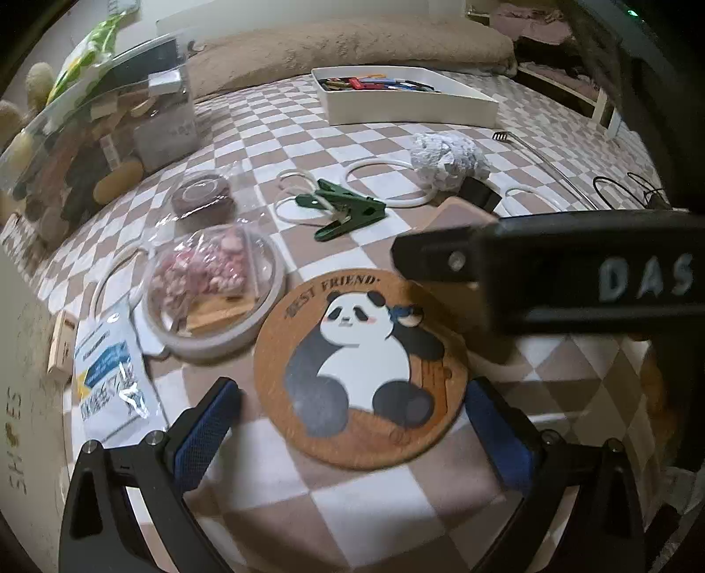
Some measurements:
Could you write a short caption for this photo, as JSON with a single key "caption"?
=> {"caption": "A gripper hovers over a round panda coaster on a cluttered checked cloth"}
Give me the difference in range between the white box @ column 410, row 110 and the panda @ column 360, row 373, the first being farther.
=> 190 millimeters
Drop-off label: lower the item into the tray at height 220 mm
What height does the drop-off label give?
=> The label gives a height of 220 mm.
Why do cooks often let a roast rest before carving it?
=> Resting lets the juices settle so that less liquid runs out when the meat is cut.
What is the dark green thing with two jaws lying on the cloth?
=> It looks like a plastic clip, similar to a clothes peg.
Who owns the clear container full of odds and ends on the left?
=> The photo doesn't show who owns that container, so I can't tell.
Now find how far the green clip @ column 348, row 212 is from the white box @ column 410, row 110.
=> 259 millimeters
